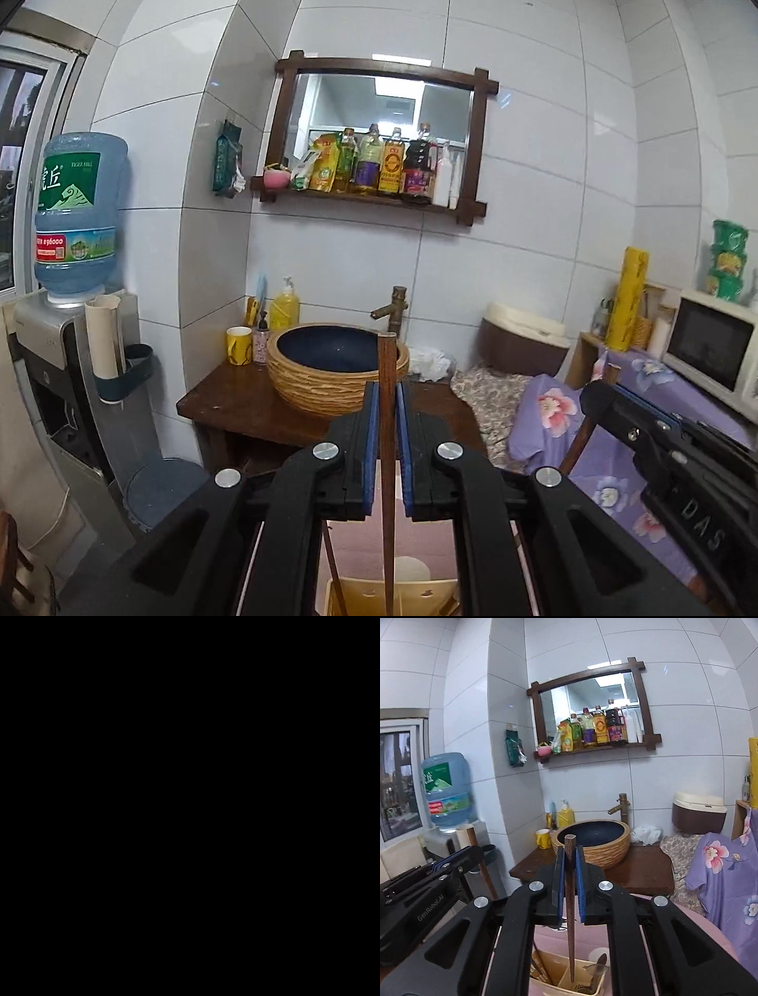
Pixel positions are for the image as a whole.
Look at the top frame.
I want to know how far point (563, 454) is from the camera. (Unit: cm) Roughly 60.5 centimeters from the viewpoint.
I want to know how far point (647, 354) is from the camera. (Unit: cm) Roughly 74.1 centimeters from the viewpoint.
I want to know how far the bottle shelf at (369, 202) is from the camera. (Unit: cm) Roughly 91.7 centimeters from the viewpoint.
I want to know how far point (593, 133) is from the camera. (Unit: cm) Roughly 87.6 centimeters from the viewpoint.
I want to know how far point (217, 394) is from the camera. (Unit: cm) Roughly 74.5 centimeters from the viewpoint.
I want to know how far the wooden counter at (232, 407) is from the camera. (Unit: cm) Roughly 71.1 centimeters from the viewpoint.
